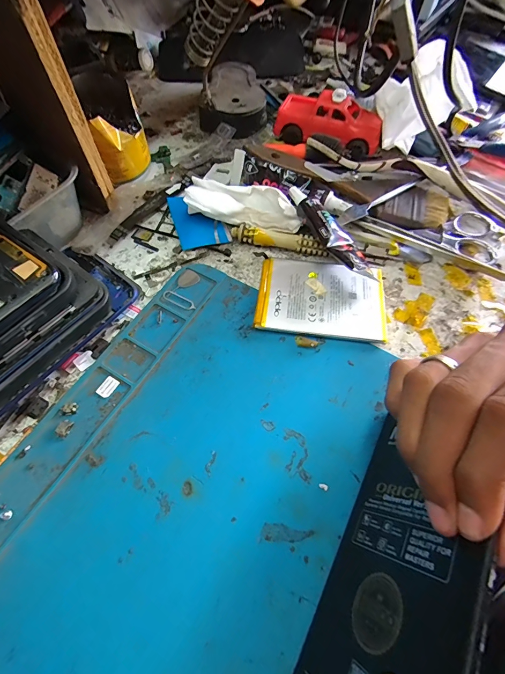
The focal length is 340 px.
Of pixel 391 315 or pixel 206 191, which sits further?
pixel 206 191

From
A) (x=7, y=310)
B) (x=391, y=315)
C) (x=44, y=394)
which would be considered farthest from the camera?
(x=391, y=315)

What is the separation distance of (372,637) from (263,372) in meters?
0.13

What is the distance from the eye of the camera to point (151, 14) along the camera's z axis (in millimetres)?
414

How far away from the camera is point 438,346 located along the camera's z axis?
0.22 metres

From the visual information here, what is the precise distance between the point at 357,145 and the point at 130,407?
0.29 meters

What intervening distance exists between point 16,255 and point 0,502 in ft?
0.42

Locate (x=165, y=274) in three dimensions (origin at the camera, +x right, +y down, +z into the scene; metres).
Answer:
(-0.065, -0.046, 0.250)

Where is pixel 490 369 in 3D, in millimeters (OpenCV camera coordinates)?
(88, 12, 125)

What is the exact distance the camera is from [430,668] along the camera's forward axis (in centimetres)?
10.7

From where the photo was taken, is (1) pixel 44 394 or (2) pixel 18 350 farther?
(1) pixel 44 394

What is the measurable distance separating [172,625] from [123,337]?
0.15m

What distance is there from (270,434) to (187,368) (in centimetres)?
6.5

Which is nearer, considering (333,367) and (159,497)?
(159,497)

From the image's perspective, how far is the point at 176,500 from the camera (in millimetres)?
176

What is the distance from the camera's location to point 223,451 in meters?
0.19

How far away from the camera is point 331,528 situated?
171 millimetres

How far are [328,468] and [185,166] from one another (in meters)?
0.28

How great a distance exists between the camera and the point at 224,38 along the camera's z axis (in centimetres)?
27.1

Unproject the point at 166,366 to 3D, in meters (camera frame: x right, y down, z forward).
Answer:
(-0.054, 0.019, 0.212)

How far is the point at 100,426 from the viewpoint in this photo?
7.64 inches

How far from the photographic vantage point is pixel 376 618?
12.6 centimetres

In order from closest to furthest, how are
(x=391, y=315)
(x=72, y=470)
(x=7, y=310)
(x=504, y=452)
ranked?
1. (x=504, y=452)
2. (x=7, y=310)
3. (x=72, y=470)
4. (x=391, y=315)
